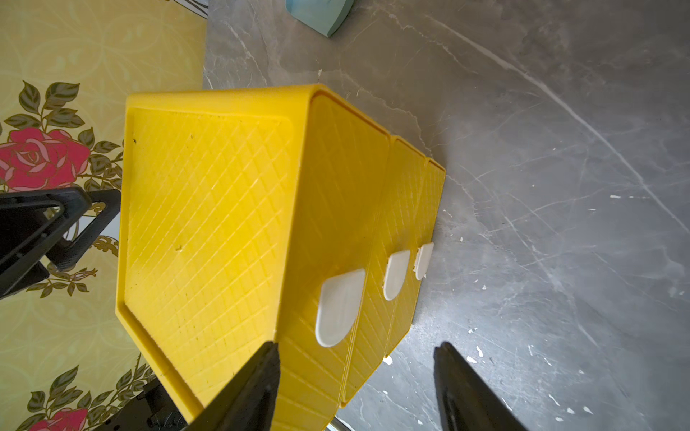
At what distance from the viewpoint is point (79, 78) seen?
46.0 cm

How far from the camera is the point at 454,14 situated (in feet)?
0.900

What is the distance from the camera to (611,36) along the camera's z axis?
0.678 feet

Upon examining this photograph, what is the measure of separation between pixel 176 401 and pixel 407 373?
9.97 inches

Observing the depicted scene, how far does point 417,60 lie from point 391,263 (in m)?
0.242

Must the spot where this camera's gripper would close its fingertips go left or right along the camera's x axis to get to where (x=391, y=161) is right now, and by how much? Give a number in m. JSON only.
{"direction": "right", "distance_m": 0.026}

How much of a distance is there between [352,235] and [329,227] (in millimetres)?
23

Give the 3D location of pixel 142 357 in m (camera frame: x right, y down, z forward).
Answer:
(-0.549, 0.345, 0.635)

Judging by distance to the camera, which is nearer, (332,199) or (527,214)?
(332,199)

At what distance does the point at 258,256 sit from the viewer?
0.374 feet

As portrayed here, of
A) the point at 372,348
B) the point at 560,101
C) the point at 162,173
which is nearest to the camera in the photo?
the point at 162,173

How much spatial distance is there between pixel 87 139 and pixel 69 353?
0.424 metres

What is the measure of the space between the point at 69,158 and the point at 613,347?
0.846m

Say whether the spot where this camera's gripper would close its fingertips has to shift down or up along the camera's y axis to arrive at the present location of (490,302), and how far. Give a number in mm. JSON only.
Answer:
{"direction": "down", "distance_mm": 35}

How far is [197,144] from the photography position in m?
0.143

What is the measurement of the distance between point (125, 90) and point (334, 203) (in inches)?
26.01

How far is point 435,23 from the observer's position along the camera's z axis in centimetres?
28.5

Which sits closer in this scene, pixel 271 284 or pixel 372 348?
pixel 271 284

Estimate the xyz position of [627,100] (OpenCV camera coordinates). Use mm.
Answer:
(231, -91, 202)

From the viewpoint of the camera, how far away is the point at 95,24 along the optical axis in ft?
1.511

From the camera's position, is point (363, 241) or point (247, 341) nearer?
point (247, 341)

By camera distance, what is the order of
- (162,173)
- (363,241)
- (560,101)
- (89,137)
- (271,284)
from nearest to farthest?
(271,284) → (363,241) → (162,173) → (560,101) → (89,137)

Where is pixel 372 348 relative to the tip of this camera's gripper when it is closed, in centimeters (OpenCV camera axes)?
(1.6, 5.2, 10.7)

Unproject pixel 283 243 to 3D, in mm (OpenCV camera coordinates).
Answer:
(-29, 11, 103)

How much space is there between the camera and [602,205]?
0.211 meters

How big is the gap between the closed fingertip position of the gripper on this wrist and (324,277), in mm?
39

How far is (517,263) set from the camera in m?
0.246
